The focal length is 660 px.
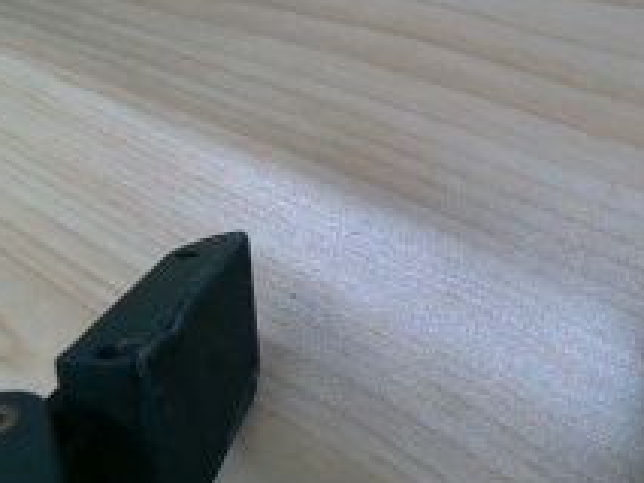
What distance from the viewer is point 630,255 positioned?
10.7 centimetres

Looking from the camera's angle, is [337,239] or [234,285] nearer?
[234,285]

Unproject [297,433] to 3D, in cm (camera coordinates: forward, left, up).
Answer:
(10.1, 0.3, -2.9)

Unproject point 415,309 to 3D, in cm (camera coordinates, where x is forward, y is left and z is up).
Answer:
(10.8, -1.6, -1.1)

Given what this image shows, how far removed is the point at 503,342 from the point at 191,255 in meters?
0.050

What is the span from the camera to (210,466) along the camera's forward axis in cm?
7.8

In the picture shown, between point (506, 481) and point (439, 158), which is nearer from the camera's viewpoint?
point (506, 481)

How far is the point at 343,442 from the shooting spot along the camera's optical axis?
0.325ft

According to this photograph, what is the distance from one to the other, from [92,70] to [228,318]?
0.082 meters

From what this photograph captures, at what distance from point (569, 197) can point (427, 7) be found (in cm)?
5.5

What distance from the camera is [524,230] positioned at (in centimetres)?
11.2

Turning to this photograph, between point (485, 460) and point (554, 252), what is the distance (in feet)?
0.124

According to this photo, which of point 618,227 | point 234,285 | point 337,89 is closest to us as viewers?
point 234,285

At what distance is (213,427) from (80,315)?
0.153 feet

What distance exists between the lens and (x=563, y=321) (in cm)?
10.3

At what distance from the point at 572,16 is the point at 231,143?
77 mm

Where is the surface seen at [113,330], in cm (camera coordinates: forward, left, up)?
(7.0, 2.0, -0.9)

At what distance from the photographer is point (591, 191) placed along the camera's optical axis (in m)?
0.114

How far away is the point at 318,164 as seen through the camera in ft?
0.410

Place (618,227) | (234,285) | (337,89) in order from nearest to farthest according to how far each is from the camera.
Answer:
(234,285) < (618,227) < (337,89)

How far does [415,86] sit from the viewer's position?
0.131 metres

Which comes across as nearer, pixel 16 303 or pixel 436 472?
pixel 436 472

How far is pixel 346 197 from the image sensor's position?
12.1 cm
